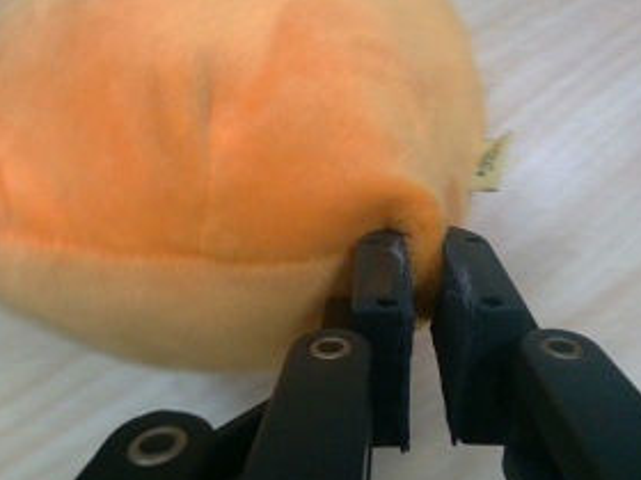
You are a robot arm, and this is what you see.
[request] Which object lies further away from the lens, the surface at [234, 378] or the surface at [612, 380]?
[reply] the surface at [234, 378]
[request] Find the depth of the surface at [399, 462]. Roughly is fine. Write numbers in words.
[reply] fourteen centimetres
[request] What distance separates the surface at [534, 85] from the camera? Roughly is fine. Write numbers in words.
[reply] nineteen centimetres
